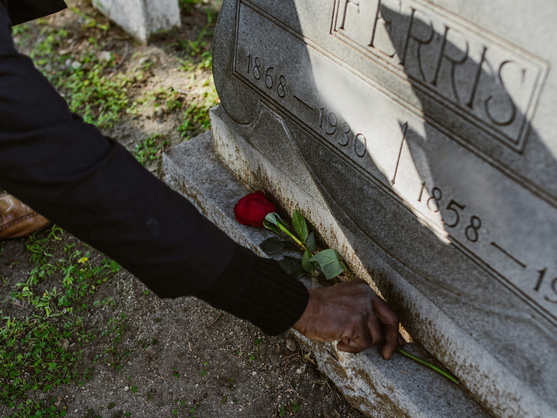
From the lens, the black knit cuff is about 0.788 m away.
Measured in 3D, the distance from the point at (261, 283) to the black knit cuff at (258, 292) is 0.012 m.
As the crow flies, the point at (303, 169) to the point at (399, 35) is 0.283 m.
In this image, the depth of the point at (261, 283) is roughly 0.788 m.
